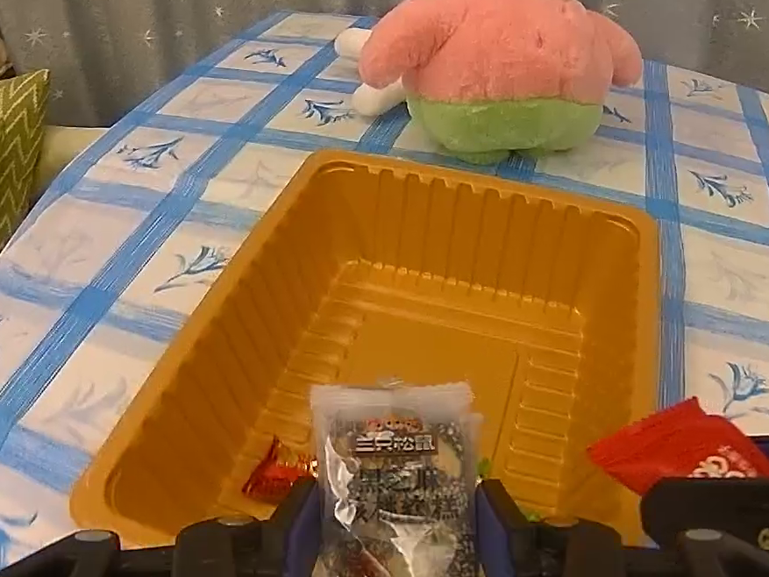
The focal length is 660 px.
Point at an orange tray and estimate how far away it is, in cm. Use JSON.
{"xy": [375, 270], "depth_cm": 40.8}
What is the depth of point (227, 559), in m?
0.09
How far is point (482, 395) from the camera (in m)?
0.34
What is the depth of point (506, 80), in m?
0.42
